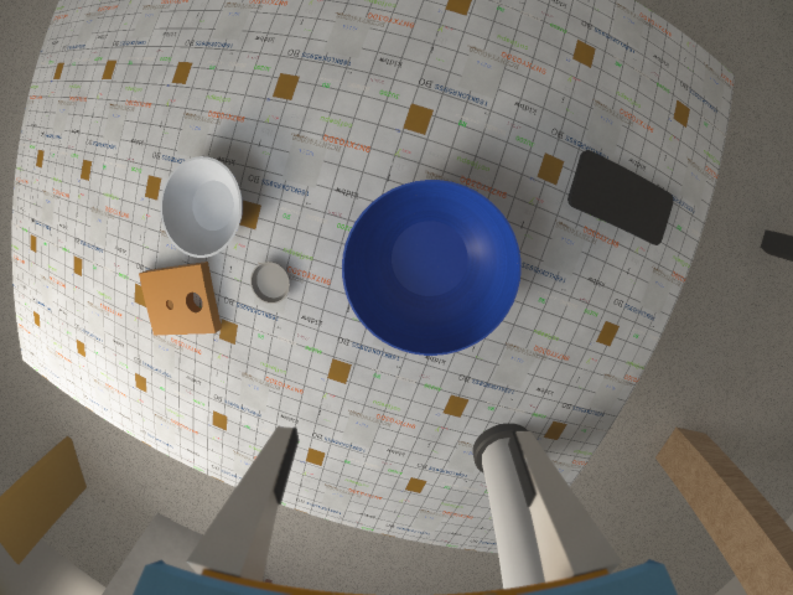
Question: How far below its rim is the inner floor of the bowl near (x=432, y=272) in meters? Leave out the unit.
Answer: 0.068

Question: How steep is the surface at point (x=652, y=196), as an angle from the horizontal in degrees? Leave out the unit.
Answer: 0

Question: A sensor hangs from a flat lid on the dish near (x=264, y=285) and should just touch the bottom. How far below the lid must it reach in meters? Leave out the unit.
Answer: 0.008

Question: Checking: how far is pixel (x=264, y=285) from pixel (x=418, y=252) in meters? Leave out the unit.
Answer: 0.193

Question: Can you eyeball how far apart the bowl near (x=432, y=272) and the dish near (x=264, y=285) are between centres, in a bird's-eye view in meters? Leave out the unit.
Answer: 0.193

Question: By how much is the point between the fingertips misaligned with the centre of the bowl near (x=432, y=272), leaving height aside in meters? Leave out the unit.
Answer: 0.025

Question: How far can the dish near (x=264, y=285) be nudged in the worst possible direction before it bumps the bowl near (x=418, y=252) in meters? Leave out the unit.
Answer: 0.090

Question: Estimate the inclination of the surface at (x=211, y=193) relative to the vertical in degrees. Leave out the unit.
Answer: 90

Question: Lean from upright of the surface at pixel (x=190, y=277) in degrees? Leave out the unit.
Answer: 90

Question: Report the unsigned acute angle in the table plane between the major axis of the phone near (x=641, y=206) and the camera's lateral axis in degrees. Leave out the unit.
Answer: 16

